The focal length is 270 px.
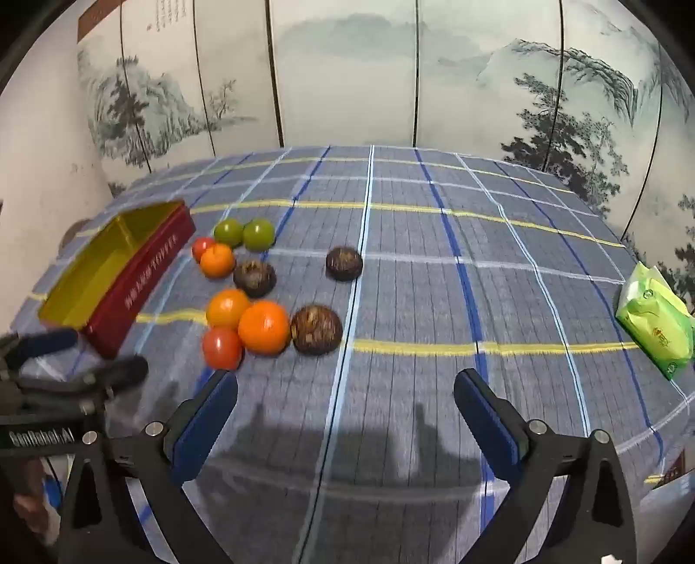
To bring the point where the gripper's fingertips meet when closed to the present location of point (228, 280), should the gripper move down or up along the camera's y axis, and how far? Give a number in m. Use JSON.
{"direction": "up", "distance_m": 0.051}

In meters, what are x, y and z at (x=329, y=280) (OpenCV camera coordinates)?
(-0.016, -0.014, 0.278)

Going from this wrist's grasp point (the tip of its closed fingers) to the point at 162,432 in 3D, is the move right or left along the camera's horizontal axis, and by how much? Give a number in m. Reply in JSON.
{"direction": "left", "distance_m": 0.056}

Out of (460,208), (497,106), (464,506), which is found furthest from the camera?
(497,106)

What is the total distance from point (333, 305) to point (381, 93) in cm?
83.4

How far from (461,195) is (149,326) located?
0.491 meters

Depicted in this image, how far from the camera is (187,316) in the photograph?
246 millimetres

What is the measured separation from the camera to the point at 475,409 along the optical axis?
8.3cm

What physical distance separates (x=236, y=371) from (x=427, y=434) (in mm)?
160

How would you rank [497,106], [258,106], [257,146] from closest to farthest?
1. [497,106]
2. [258,106]
3. [257,146]

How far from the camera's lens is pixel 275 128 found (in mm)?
849

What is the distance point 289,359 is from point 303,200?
1.016 ft

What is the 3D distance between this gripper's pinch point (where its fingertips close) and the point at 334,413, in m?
0.069

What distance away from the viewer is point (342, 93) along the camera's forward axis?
28.58 inches

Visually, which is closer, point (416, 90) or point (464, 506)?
point (464, 506)

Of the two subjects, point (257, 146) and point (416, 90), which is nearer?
point (416, 90)

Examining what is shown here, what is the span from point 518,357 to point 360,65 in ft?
3.070

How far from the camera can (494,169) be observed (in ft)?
1.677

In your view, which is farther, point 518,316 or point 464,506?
point 518,316

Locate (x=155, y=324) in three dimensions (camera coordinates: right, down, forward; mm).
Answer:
(-206, 34, 237)

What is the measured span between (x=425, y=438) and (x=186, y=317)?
0.248 metres

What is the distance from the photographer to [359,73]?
66.5 cm

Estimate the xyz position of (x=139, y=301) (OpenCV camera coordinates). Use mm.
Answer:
(-237, 9, 243)

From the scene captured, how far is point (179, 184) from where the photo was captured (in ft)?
2.090

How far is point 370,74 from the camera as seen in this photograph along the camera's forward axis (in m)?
0.664

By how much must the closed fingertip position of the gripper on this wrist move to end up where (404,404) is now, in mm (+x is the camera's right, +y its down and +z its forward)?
(41, 42, 46)

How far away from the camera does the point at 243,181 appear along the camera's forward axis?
559mm
